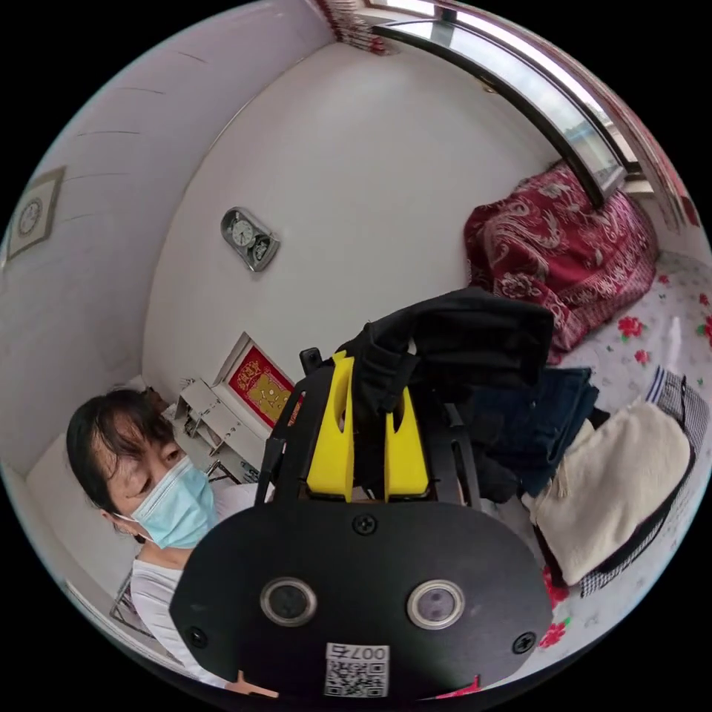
which farther the point at (279, 220) vs the point at (275, 384): The point at (275, 384).
camera range to the point at (241, 371): 167 cm.
camera distance the point at (309, 260) minus the point at (308, 427): 96 cm.
sensor-to-point at (300, 439) distance: 7 cm.
camera-to-point at (480, 194) distance: 72 cm.
the point at (300, 439) to the point at (480, 194) dist: 127 cm.
est. distance the point at (308, 427) to the point at (309, 260): 115 cm.
